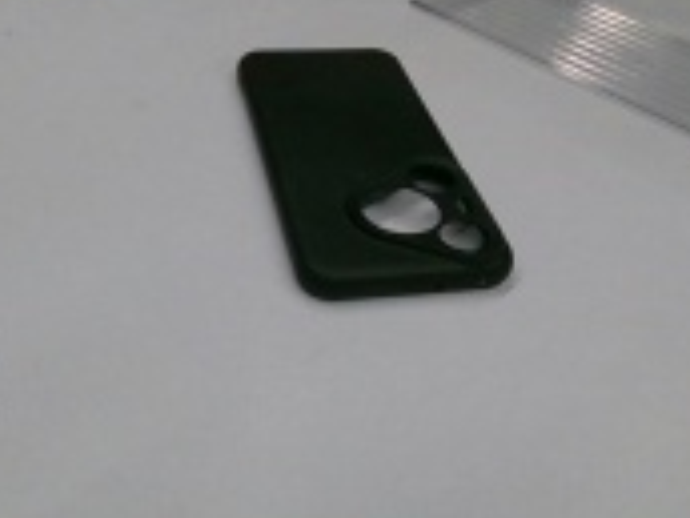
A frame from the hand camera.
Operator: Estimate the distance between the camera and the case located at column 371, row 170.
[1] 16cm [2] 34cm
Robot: 2
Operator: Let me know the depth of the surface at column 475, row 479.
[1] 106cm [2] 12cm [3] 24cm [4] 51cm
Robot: 3
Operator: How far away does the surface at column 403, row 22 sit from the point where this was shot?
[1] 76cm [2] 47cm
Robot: 2
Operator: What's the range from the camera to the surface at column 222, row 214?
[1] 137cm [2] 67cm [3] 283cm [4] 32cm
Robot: 4
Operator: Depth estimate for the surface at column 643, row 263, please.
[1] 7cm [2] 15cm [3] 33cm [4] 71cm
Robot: 3
